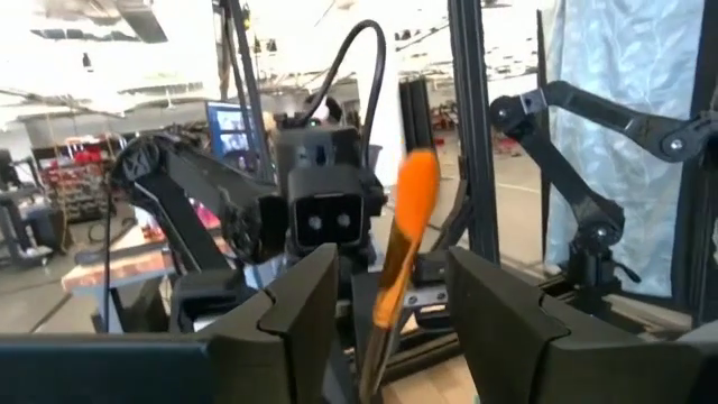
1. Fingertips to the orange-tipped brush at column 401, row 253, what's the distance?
~0.028 m
